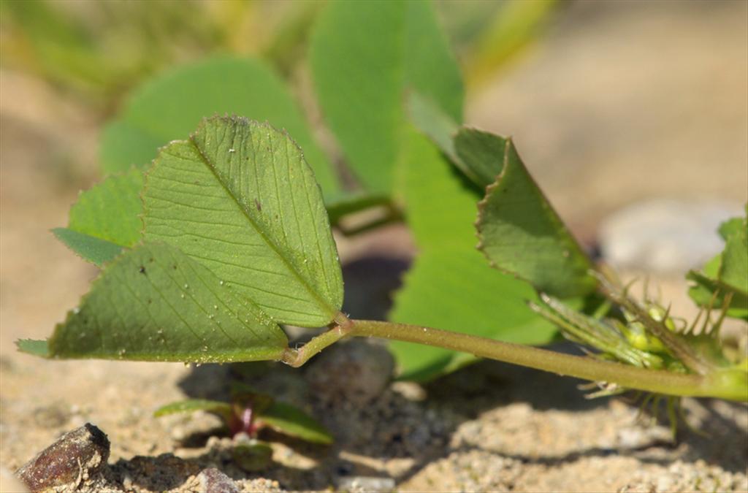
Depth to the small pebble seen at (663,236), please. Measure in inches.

3.6 inches.

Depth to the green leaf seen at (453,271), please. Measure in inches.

2.8 inches.

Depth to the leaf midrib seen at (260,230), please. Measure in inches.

2.2 inches.

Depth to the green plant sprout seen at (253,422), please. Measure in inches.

2.6 inches.

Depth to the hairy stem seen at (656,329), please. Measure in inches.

2.3 inches.

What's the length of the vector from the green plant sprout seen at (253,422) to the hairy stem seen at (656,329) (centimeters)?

2.1 centimeters.

